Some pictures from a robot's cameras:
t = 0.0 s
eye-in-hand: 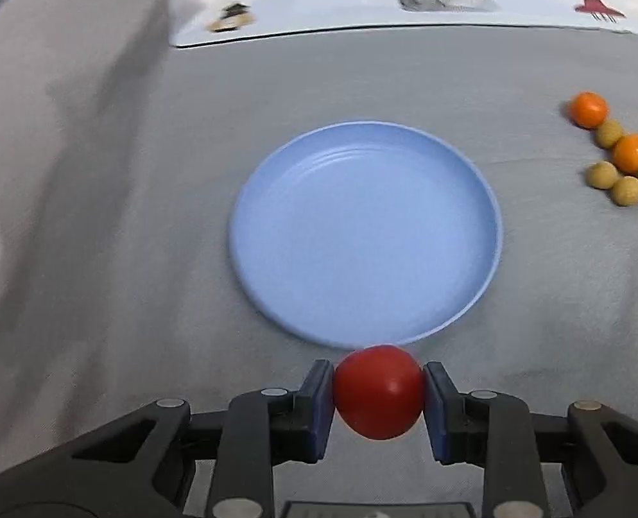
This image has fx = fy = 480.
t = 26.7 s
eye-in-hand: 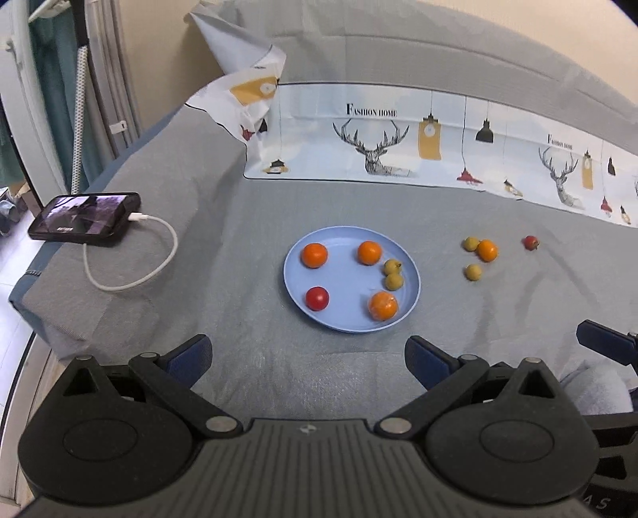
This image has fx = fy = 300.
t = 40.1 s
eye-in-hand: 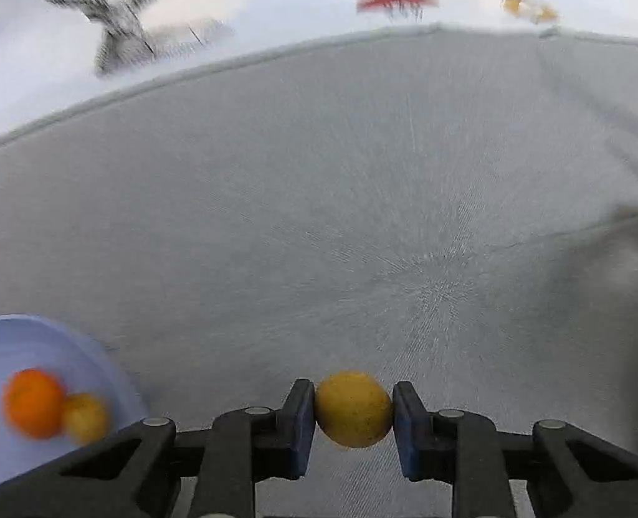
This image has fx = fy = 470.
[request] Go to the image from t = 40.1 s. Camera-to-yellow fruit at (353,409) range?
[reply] 12.6 centimetres.
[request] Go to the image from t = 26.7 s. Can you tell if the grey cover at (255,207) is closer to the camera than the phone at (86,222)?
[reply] No.
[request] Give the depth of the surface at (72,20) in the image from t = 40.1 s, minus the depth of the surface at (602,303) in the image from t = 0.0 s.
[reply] 5.5 centimetres.
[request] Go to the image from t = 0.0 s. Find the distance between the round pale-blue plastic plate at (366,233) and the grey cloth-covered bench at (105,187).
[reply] 21.9 centimetres.
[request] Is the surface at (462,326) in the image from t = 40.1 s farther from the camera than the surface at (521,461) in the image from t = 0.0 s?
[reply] Yes.
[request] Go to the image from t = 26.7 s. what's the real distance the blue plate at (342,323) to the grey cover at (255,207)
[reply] 29.2 centimetres.
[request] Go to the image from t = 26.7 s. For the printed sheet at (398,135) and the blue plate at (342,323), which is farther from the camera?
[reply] The printed sheet.
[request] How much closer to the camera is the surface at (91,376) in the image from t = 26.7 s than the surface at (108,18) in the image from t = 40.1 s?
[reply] 29.9 centimetres.
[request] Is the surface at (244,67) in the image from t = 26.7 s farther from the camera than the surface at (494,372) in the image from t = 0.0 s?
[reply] Yes.
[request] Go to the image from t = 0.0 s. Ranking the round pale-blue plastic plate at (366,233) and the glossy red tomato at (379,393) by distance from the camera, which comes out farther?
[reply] The round pale-blue plastic plate.
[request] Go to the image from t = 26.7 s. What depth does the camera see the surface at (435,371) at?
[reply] 10.7 centimetres.
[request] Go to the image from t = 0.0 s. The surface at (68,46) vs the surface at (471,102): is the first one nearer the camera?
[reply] Yes.
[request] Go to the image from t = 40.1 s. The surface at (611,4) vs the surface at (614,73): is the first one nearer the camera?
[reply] No.
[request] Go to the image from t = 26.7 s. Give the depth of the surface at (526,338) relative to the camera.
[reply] 35.4 centimetres.
